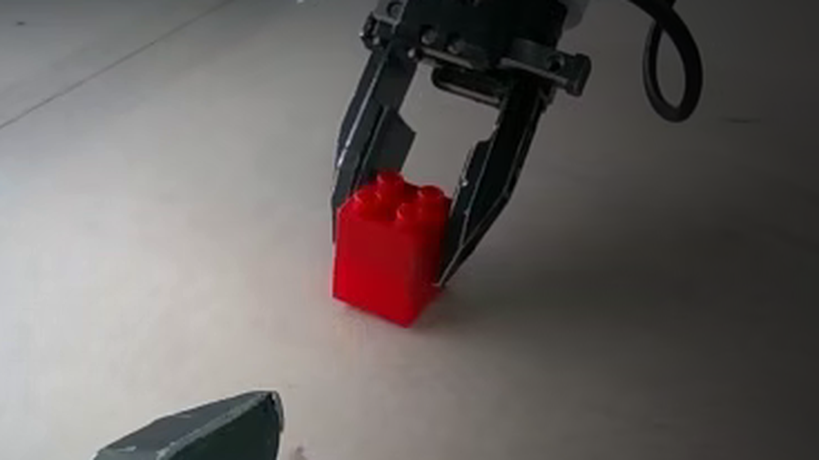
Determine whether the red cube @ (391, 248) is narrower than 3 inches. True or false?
True
